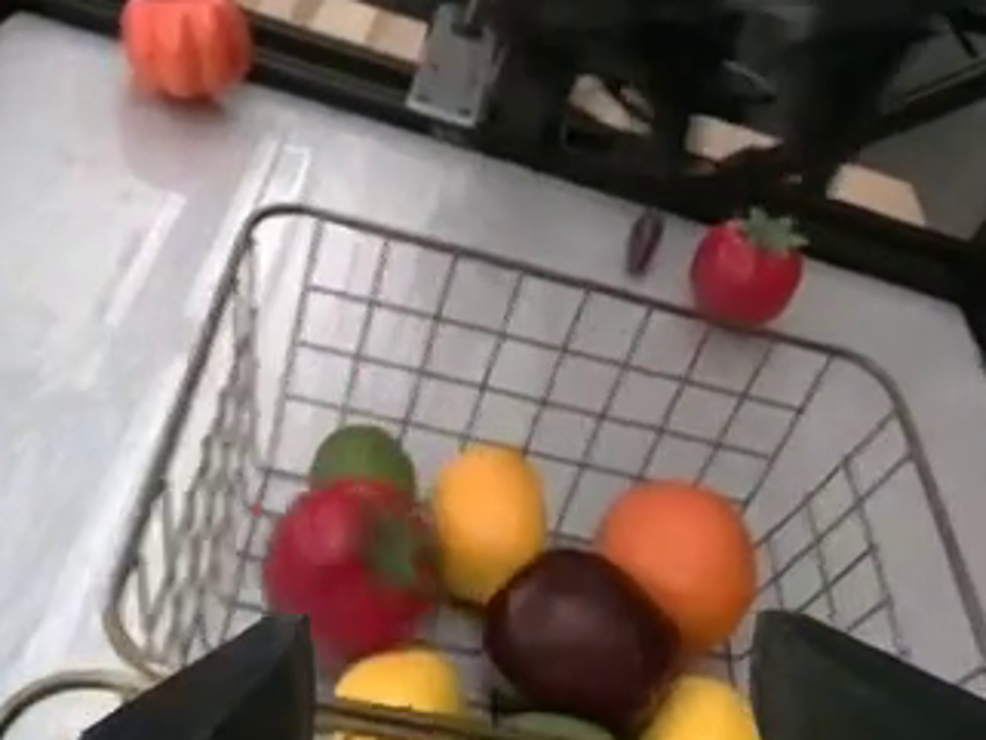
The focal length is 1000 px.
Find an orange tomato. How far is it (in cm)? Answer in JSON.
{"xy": [188, 41], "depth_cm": 62.1}
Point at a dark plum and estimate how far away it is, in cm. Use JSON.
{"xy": [579, 634], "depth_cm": 38.0}
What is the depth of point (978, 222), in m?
0.771
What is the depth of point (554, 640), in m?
0.380
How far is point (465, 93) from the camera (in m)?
0.746
